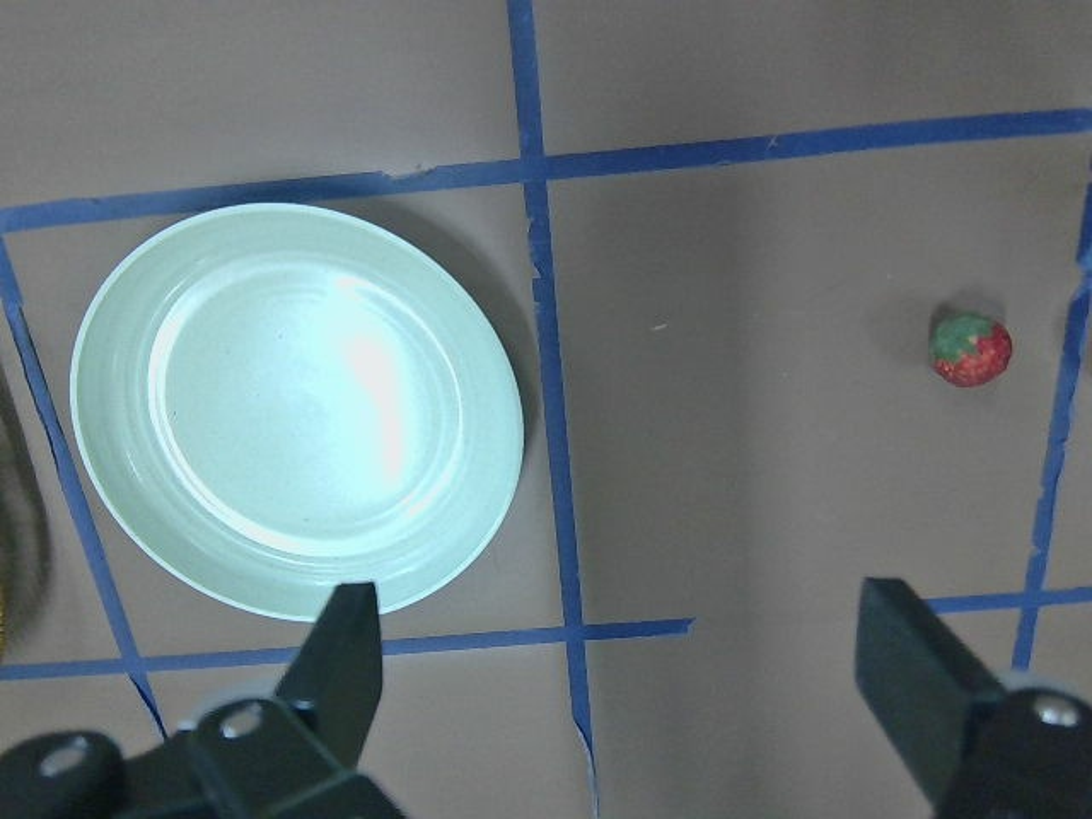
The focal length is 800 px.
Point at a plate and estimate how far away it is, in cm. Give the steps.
Position in the image: (297, 417)
Opposite edges: (76, 433), (515, 386)
Apparent span = sqrt((515 - 76)^2 + (433 - 386)^2) = 442 px
Actual span ≈ 19.4 cm
Depth = focal length * actual span / apparent span = 800 * 19.4 / 442 = 35.1 cm
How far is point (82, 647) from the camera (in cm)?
42.3
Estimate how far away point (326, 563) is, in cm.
39.1
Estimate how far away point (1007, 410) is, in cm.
37.4
